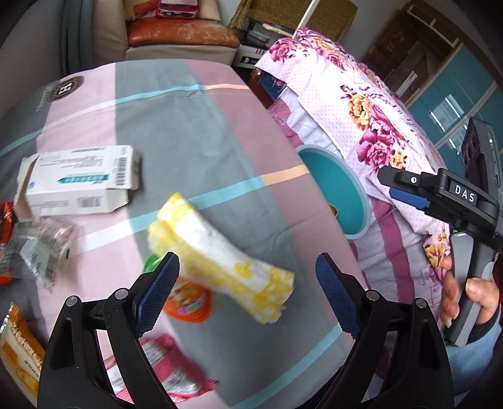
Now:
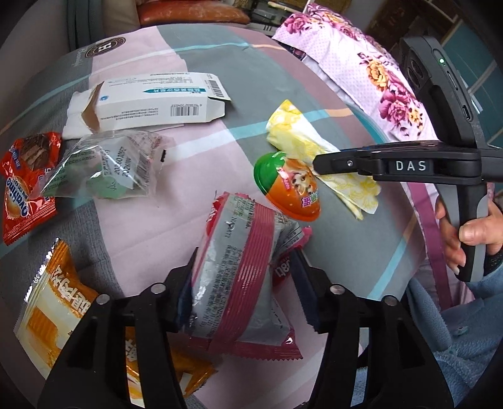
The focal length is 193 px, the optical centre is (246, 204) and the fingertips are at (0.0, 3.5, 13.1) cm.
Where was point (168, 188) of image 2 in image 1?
[75, 278]
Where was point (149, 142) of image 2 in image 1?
[58, 239]
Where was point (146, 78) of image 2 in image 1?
[66, 158]
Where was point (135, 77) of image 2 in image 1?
[60, 154]
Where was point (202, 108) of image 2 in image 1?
[104, 199]
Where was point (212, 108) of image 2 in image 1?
[112, 198]
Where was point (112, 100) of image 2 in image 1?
[36, 189]
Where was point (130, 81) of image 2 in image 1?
[54, 161]
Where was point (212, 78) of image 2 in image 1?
[125, 153]
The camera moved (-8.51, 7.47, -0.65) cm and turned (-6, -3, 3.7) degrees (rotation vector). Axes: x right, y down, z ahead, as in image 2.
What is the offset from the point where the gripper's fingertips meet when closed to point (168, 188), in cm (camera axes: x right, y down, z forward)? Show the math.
Same point in image 1: (75, 278)
Lens distortion: too large to triangulate
Depth ≈ 13.3 cm
Right of the camera ≈ -5.7 cm
Down from the camera ≈ -1.2 cm
From the fingertips = (right, down, depth) - fingertips = (-5.7, -1.2, 13.3) - (0.0, 3.5, 13.1) = (-5.7, -4.7, 0.2) cm
Would the fingertips close on that exact spot? no
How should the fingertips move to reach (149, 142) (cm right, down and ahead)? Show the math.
Same point in image 1: (58, 239)
Lens distortion: too large to triangulate
Depth ≈ 12.7 cm
Right of the camera ≈ -7.3 cm
Down from the camera ≈ -4.7 cm
From the fingertips = (right, down, depth) - fingertips = (-7.3, -4.7, 12.7) - (0.0, 3.5, 13.1) = (-7.3, -8.2, -0.4) cm
Would the fingertips close on that exact spot? no
